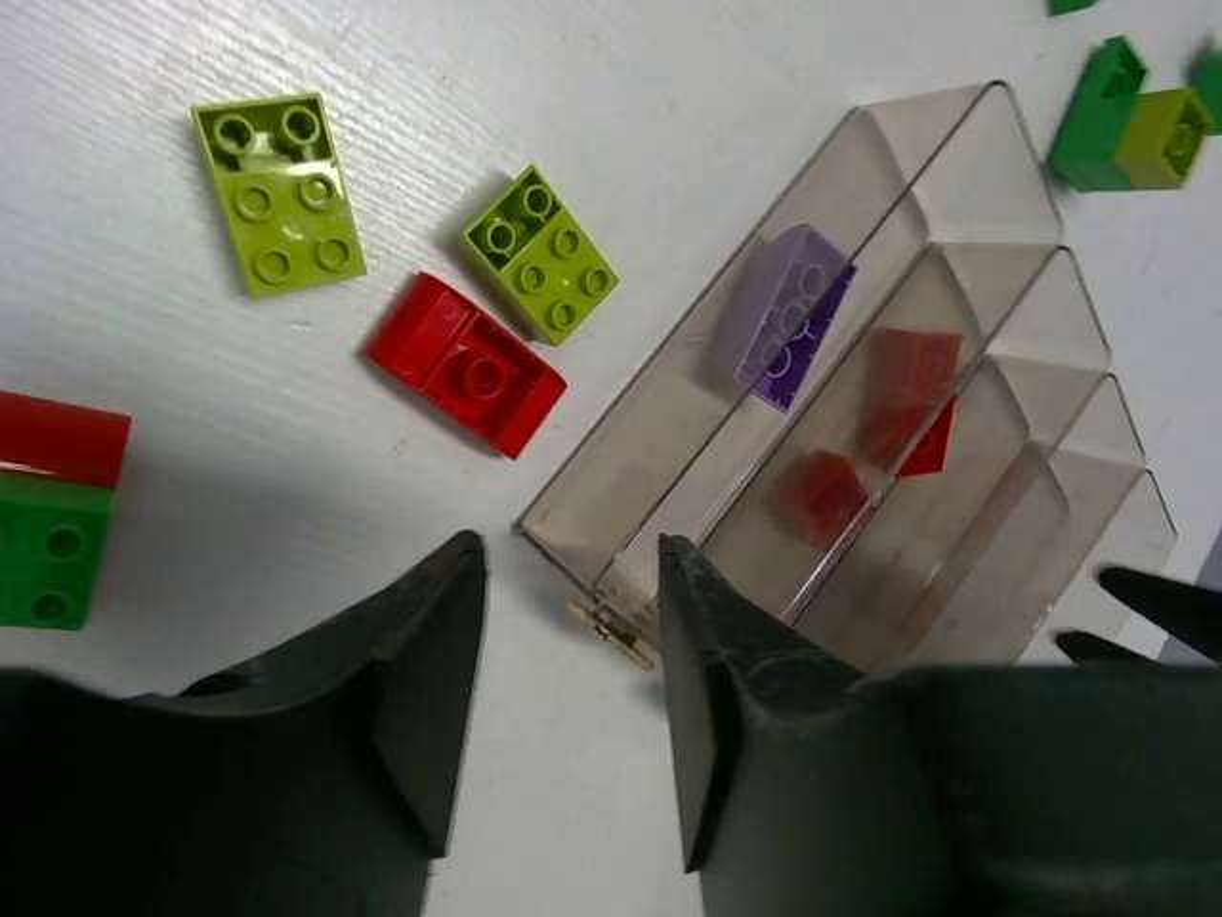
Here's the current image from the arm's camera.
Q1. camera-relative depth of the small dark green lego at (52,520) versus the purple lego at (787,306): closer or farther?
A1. closer

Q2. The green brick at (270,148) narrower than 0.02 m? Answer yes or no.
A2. no

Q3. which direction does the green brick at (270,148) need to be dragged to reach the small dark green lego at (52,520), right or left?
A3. left

